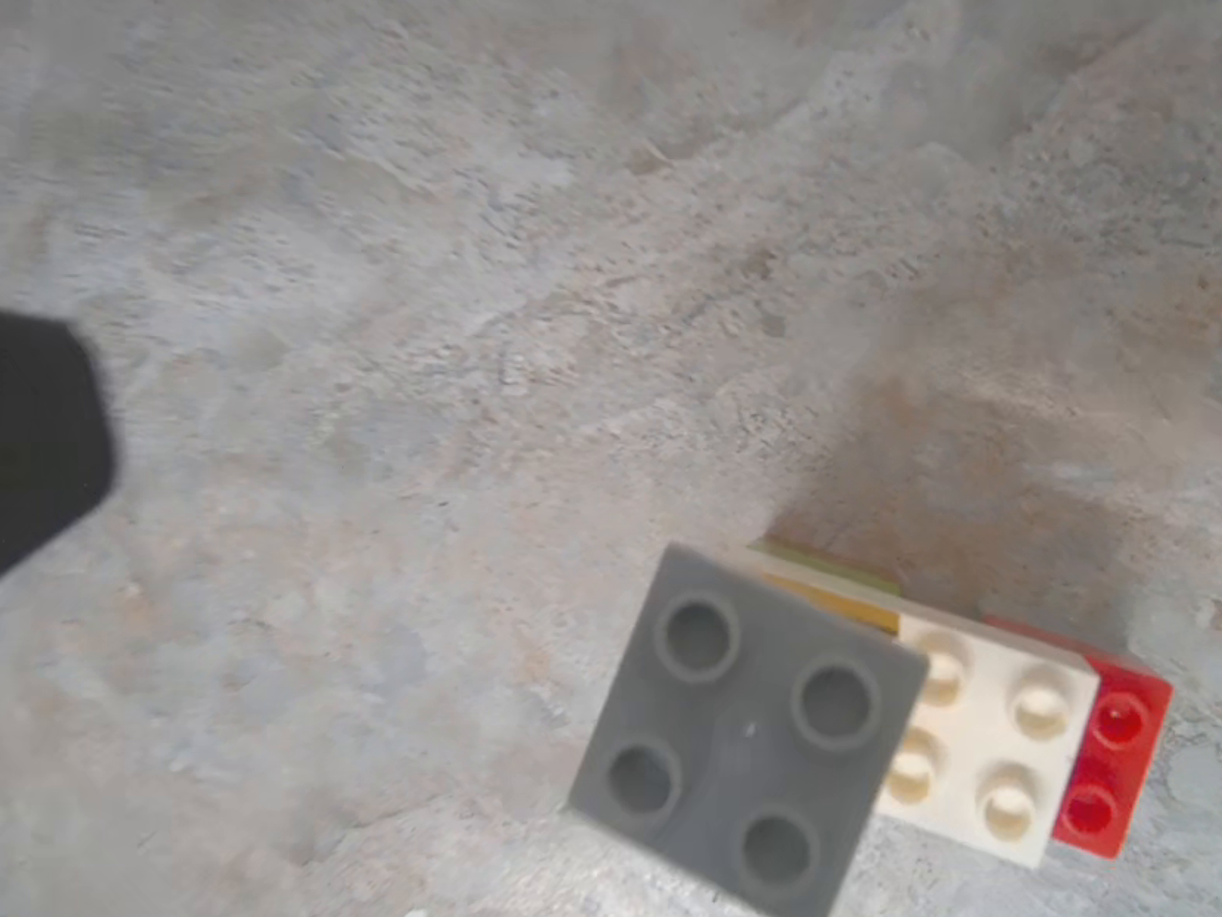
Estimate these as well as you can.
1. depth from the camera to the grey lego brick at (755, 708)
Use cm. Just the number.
10.9
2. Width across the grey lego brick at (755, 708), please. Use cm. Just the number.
3.1
